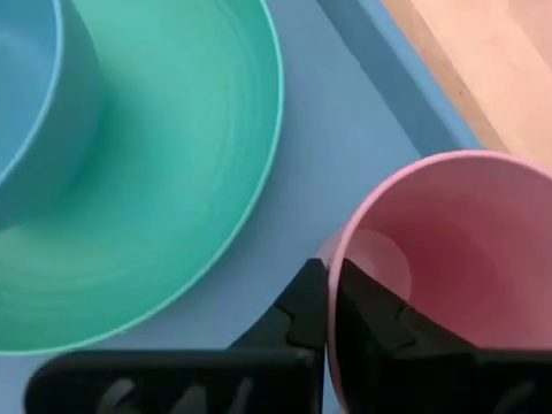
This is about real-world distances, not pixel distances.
[request] How far apart, point to point, are the point at x=372, y=166 and the point at x=5, y=81?
[reply] 8.5 in.
[request] What is the depth value of the point at x=220, y=102?
[reply] 7.9 in.
[request] What's farther from the viewpoint: the point at x=0, y=235 or the point at x=50, y=110?
[reply] The point at x=0, y=235.
[request] which is deeper the point at x=5, y=81 or the point at x=441, y=100
[reply] The point at x=5, y=81.
